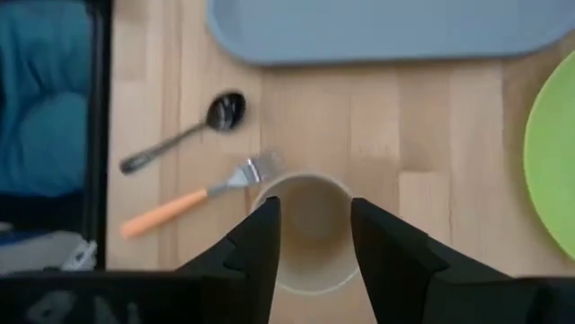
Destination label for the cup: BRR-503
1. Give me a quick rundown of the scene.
A wooden tabletop seen from above, with a spoon, an orange-handled fork and a pale round cup or bowl near the black gripper fingers. A blue-grey tray sits along the top and part of a green plate shows on the right. On the left there's a black-edged bin with blue fabric-like stuff in it.
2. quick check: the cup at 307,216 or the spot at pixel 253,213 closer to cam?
The spot at pixel 253,213
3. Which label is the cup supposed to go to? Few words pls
Label BRR-503
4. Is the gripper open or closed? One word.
Open
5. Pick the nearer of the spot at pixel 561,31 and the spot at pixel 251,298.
The spot at pixel 251,298
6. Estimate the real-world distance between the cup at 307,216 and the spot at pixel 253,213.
7.2 in
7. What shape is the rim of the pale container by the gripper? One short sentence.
Its rim is round.
